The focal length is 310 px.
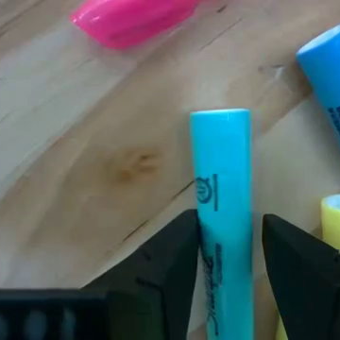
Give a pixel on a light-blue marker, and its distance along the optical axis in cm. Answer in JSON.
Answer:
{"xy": [220, 189], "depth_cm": 8.8}

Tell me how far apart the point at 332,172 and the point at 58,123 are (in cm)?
9.5

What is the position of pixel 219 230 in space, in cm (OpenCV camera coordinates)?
(1.5, 1.8, 9.2)

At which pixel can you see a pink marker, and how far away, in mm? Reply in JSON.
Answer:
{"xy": [131, 19], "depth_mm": 85}

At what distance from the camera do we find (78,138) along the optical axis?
3.84 inches

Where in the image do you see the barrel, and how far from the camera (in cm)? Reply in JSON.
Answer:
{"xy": [225, 250], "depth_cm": 9.3}

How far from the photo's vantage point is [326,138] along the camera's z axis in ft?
0.34

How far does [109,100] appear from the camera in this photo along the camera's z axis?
96 mm

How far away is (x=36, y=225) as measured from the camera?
10.3 cm

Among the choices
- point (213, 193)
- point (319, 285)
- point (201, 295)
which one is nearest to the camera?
point (319, 285)

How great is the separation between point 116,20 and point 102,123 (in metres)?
0.03

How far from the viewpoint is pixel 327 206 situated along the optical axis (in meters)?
0.10

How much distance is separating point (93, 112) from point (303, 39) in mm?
71

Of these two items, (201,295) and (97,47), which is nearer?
(97,47)

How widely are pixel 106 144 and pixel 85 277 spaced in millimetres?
47

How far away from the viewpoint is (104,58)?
0.09 m

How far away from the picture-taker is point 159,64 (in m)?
0.09

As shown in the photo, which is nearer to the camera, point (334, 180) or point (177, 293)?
point (177, 293)

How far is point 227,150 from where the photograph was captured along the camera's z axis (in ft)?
0.28

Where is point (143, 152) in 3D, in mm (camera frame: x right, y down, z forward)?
(-8, -6, 100)
